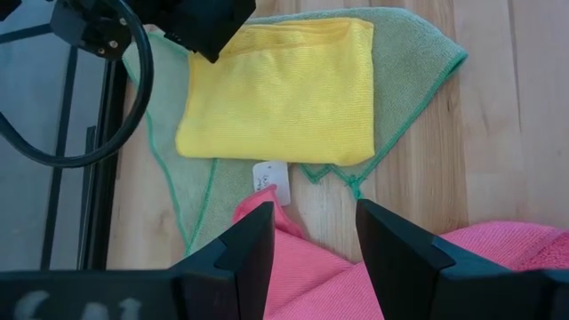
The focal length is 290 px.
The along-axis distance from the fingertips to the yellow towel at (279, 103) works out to 18.2 cm.
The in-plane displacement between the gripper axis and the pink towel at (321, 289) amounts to 2.2 cm right and 14.9 cm down.
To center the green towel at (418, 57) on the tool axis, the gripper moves 11.1 cm right and 5.7 cm up.
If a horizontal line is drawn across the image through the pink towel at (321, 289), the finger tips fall above it.
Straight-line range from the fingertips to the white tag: 18.7 cm.
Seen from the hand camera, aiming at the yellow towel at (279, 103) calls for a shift up.
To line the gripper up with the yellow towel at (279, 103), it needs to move 1.8 cm left.
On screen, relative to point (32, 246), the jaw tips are higher.
